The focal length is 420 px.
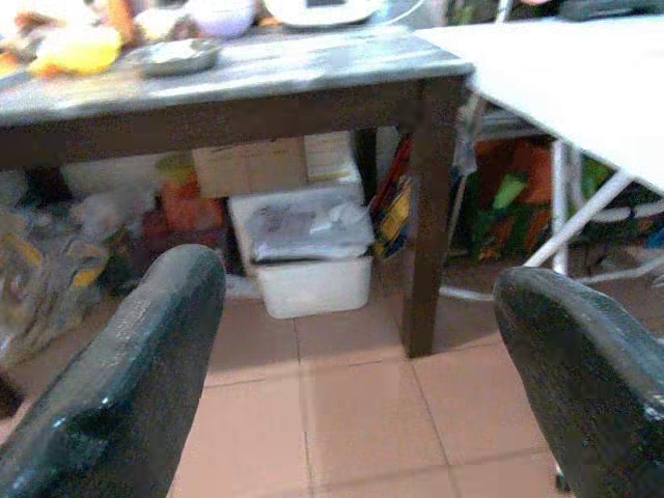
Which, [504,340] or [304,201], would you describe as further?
[304,201]

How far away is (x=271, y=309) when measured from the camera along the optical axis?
3.943 feet

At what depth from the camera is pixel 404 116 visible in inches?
27.12

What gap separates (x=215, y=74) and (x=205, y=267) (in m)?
0.65

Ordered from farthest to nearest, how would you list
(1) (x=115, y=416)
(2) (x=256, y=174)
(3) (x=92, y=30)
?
(2) (x=256, y=174) → (3) (x=92, y=30) → (1) (x=115, y=416)

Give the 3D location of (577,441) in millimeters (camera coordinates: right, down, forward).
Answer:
(42, 34, 73)

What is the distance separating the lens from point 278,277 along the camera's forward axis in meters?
1.10

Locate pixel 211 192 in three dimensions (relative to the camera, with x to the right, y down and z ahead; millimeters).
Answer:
(-354, -159, 1215)

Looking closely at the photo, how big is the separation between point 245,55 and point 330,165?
53.1 cm

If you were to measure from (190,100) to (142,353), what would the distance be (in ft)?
1.98

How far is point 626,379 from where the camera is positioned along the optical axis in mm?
63

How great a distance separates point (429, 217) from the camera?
32.33 inches

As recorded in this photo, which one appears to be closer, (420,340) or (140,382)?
(140,382)

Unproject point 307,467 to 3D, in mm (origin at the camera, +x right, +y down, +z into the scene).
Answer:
(-56, 461, 884)

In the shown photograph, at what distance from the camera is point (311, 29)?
947 mm

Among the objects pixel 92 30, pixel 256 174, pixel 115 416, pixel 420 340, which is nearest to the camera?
pixel 115 416

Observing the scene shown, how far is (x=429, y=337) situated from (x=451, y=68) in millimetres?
643

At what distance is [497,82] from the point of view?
23.97 inches

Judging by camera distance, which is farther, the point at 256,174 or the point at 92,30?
the point at 256,174

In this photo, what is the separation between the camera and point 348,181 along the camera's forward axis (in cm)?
125.8

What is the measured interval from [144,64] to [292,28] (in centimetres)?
41.6

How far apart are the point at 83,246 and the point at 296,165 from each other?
0.64 metres

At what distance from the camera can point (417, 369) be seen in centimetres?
105.5
